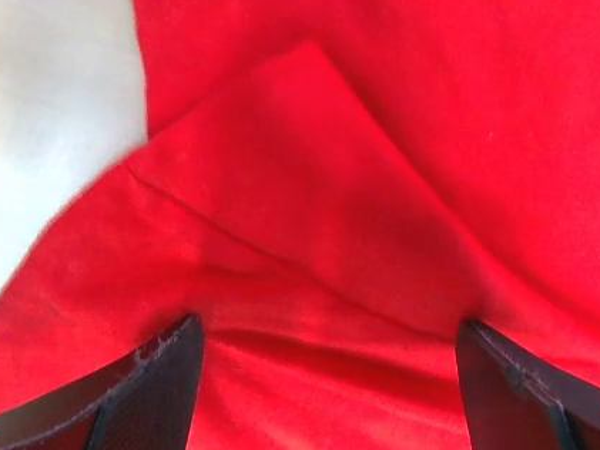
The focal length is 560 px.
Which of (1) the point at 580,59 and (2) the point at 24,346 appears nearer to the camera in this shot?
(1) the point at 580,59

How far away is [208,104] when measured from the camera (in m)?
0.135

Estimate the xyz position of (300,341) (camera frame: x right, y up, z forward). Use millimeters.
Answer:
(0, -31, 148)

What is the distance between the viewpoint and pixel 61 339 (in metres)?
0.152

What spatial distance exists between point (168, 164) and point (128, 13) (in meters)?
0.034

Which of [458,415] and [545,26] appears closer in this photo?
[545,26]

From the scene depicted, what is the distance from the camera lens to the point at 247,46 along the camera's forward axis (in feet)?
0.431

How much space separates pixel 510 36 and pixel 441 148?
2.9 cm

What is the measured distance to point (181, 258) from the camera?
0.144 meters

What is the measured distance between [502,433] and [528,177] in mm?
62

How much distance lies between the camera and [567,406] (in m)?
0.081

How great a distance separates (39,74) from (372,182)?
0.080 m

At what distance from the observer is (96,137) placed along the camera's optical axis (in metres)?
0.137

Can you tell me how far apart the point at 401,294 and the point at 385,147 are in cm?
3.7

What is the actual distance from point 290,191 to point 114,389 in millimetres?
63

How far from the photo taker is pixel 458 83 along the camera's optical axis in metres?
0.130

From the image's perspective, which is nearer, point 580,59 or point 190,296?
point 580,59

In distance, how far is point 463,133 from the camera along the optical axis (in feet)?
0.433

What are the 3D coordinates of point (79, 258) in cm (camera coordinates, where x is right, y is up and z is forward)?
(-5.5, -0.9, 14.4)

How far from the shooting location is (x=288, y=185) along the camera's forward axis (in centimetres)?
13.8

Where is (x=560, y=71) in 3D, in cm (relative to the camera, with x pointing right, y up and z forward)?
(6.0, 3.5, 12.6)
